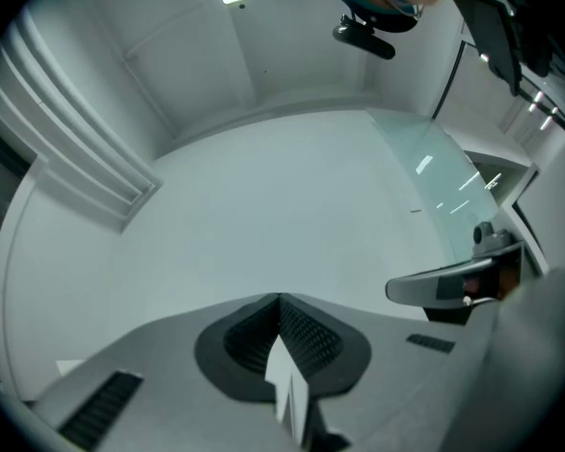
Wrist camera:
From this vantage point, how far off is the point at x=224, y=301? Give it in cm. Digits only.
62.2
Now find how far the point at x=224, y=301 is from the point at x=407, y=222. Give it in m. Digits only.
1.024
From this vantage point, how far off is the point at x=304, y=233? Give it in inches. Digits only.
28.0
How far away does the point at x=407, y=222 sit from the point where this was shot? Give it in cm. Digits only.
65.4
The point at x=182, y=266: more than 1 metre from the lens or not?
No.
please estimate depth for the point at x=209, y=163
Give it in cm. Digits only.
102.7
